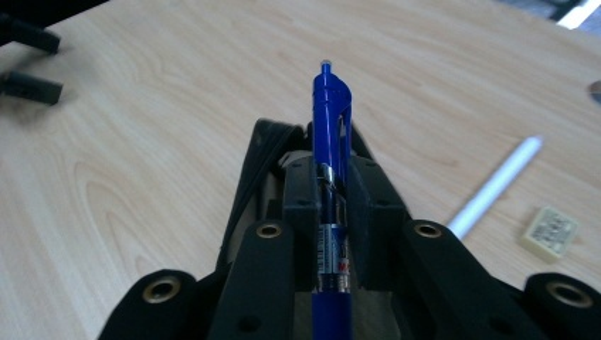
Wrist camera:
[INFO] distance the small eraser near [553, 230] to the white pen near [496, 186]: 4 cm
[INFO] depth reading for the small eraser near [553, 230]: 20 cm
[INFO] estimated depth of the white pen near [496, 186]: 22 cm
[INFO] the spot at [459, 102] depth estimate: 28 cm
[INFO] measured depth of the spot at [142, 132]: 28 cm
